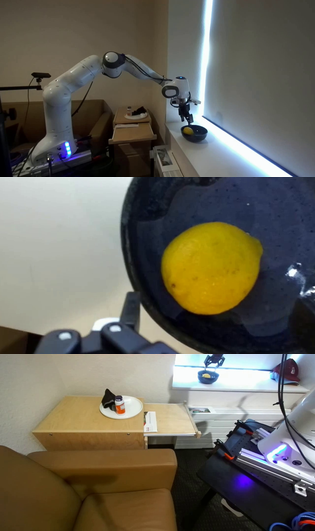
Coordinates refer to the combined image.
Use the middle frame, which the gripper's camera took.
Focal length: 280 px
> the lemon at column 212, row 268 broader than 4.5 inches
Yes or no?
No
> Q: distance between the bowl at column 305, row 209 and the lemon at column 212, row 268?
4.2 inches
> Which one's further back, the lemon at column 212, row 268 or the bowl at column 305, row 209?
The bowl
